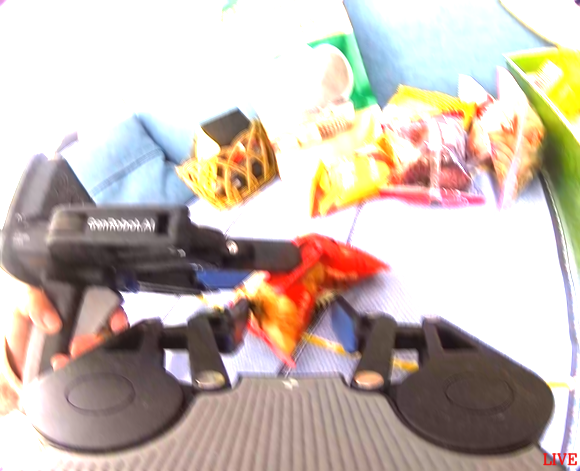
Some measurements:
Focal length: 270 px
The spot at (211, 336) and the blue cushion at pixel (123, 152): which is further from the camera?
The blue cushion at pixel (123, 152)
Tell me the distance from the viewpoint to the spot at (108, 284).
Approximately 13.7 cm
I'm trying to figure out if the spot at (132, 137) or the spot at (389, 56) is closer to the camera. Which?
The spot at (389, 56)
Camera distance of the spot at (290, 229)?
Approximately 26.0 cm
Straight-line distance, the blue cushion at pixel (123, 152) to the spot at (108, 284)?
Approximately 49.7 cm
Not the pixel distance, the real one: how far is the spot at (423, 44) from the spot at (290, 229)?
Approximately 25.2 cm
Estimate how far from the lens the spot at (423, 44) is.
Approximately 21.2 cm
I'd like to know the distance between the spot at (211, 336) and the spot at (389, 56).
Approximately 31.7 cm
